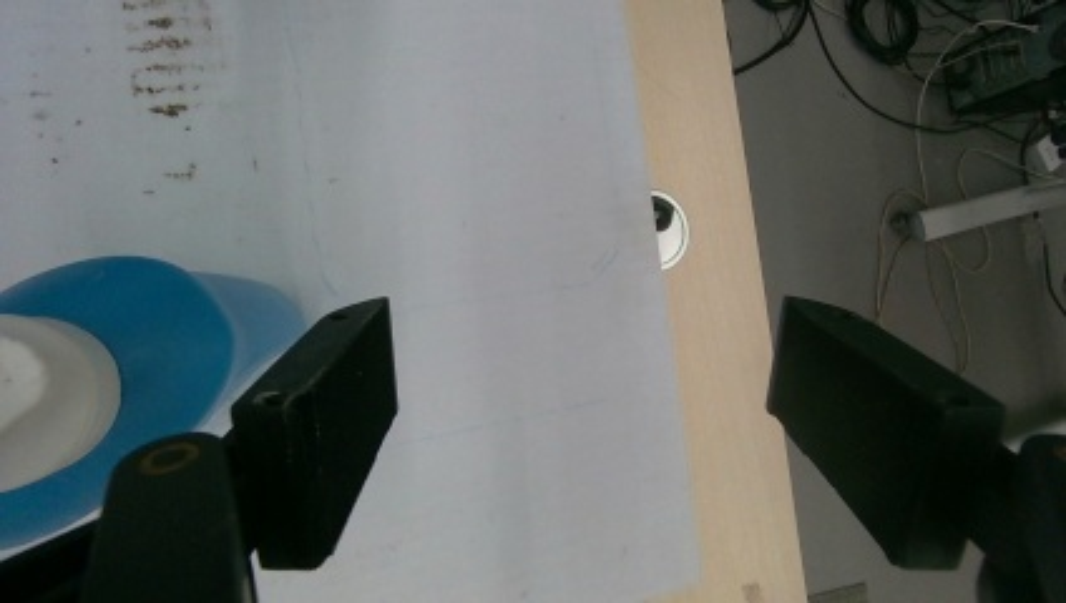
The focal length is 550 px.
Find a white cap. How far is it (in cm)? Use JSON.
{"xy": [61, 393], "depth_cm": 9.7}
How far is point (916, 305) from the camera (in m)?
1.286
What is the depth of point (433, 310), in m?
0.307
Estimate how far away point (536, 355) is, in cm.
32.1
